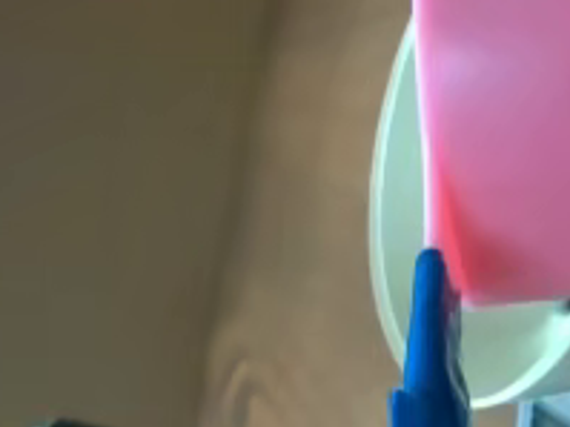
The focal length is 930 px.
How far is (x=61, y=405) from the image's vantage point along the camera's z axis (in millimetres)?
1071

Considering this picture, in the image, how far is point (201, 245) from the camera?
1070 millimetres

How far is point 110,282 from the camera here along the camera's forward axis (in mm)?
1058

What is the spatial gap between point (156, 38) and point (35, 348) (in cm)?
35.5

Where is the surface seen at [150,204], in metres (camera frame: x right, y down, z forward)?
(-0.140, -0.009, 1.052)

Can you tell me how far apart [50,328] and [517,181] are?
97.6cm

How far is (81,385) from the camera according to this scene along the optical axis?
3.514 ft

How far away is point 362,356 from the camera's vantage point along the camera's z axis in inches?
25.13

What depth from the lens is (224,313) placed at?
104.2 centimetres

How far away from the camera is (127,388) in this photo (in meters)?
1.082

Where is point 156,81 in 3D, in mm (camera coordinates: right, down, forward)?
(-131, -140, 1034)

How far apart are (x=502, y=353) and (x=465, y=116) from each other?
0.502 feet

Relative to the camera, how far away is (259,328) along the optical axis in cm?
89.6

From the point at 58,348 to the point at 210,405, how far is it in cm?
17.4

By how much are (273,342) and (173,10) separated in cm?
39.1

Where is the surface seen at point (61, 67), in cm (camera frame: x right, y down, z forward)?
(-22.2, -15.0, 101.2)

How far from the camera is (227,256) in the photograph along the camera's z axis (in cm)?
106.4

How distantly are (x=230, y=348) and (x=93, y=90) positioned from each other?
1.000 ft
